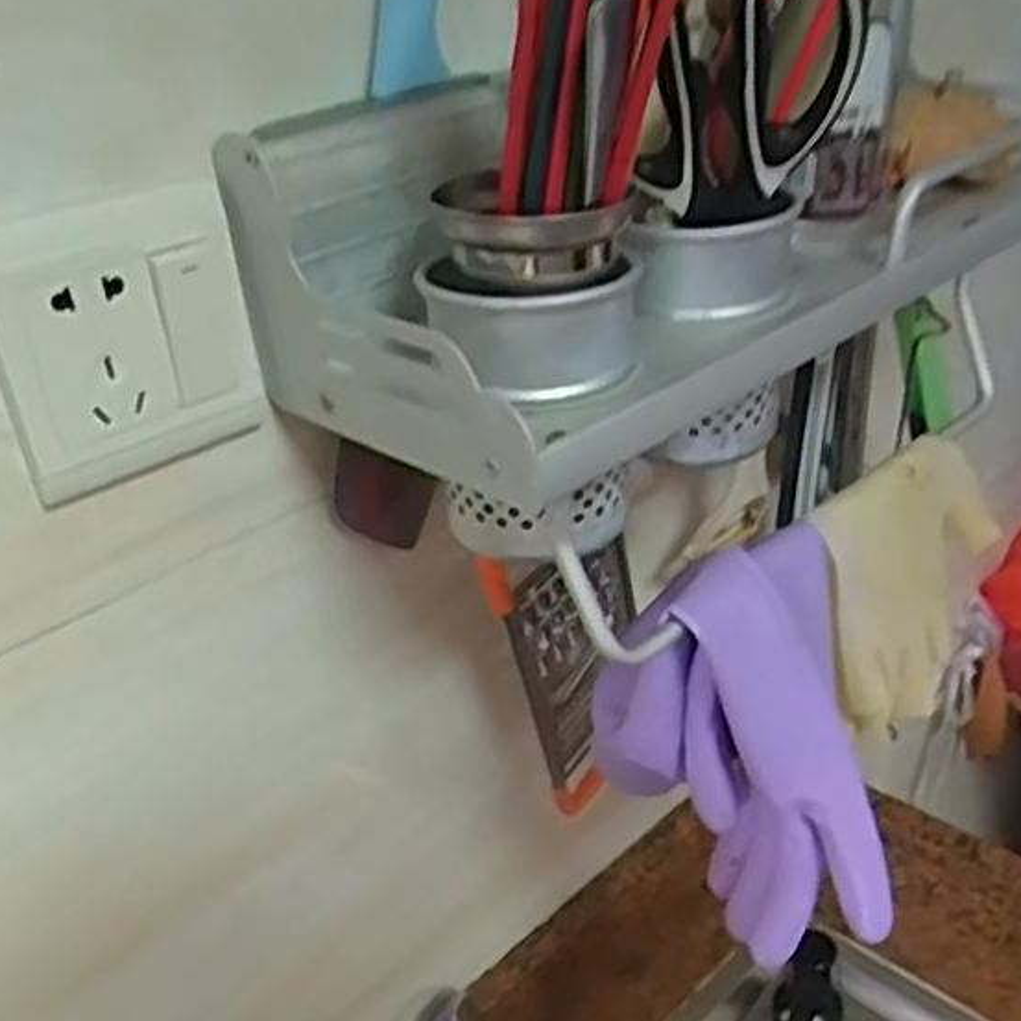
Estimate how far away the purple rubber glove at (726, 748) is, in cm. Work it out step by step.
Edge pixels: (700, 563), (778, 970)
Physical size ≈ 16.4 cm
Size in the image = √((778 − 700)² + (970 − 563)²) = 414 px
Focal length ≈ 1110 px
Depth = focal length × physical size / size in the image = 1110 × 16.4 / 414 = 44.0 cm
